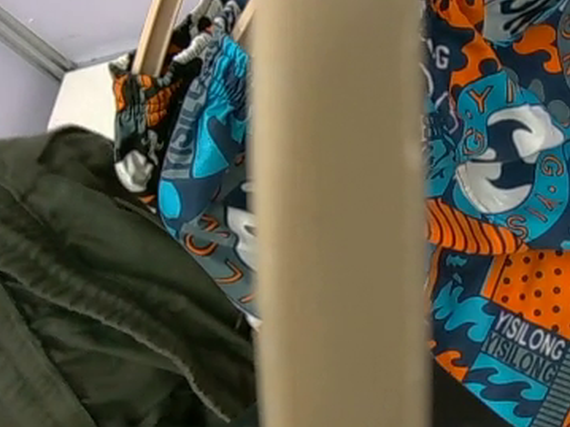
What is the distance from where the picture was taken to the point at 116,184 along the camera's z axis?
1.313ft

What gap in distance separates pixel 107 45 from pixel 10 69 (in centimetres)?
15.0

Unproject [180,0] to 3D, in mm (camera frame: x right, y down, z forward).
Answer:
(-57, -119, 368)

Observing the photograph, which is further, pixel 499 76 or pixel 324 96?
pixel 499 76

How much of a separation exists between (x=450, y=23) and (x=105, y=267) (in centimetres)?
24.5

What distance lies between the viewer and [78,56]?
42.91 inches

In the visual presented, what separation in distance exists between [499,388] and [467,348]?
0.04m

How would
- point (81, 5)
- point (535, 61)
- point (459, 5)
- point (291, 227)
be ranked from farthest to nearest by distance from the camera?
point (81, 5), point (535, 61), point (459, 5), point (291, 227)

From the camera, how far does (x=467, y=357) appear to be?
51.8 cm

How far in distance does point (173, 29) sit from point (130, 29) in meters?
0.67

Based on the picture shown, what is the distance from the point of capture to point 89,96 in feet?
3.38

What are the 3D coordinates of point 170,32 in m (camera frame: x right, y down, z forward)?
(-0.063, -0.102, 0.372)

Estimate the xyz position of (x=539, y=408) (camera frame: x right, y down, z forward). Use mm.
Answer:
(214, 166, 494)

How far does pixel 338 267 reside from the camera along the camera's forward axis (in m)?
0.04

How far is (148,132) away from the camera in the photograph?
38.4 centimetres

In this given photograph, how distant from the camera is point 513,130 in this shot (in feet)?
1.34

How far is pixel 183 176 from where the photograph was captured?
0.952ft

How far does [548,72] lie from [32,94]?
2.857 feet

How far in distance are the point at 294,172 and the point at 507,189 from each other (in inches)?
17.41

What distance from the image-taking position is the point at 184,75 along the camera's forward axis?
14.78 inches

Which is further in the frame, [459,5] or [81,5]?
[81,5]

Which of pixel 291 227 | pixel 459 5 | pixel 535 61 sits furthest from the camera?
pixel 535 61

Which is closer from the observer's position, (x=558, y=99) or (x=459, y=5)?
(x=459, y=5)
